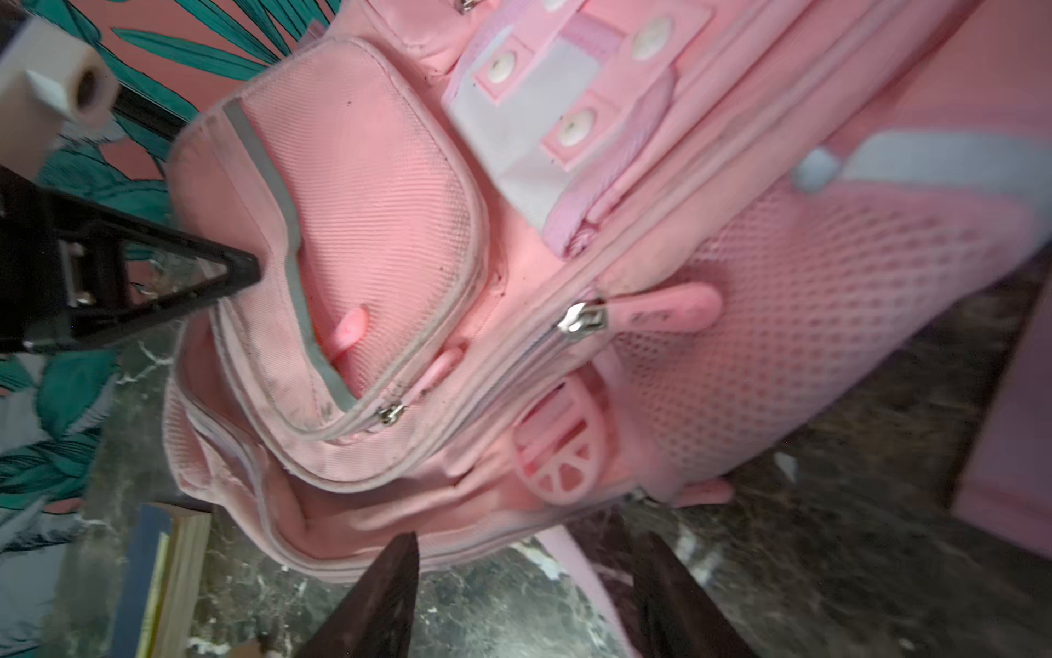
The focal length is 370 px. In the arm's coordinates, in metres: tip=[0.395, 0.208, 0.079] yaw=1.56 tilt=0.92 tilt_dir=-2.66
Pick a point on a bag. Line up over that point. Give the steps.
Bag: at (399, 199)
Where the gripper would land: (604, 521)
Gap right in the image ≈ -0.066 m
Gap up in the image ≈ 0.130 m
Image right, in the arm's axes = (cos(yaw), sin(yaw)) = (cos(1.56), sin(1.56)) = (0.011, 1.000)
Image up, in the arm's axes = (-sin(yaw), cos(yaw)) = (-1.000, 0.011)
Move = gap right × image right + gap up × image up = -0.066 × (0.011, 1.000) + 0.130 × (-1.000, 0.011) = (-0.131, -0.065) m
Goal = tip + move = (0.395, 0.208) + (-0.131, -0.065) = (0.264, 0.143) m
Length of the move = √((-0.131)² + (-0.065)²) = 0.146 m
Lined up to begin with (within 0.02 m)? 0.146 ≥ 0.02, so no
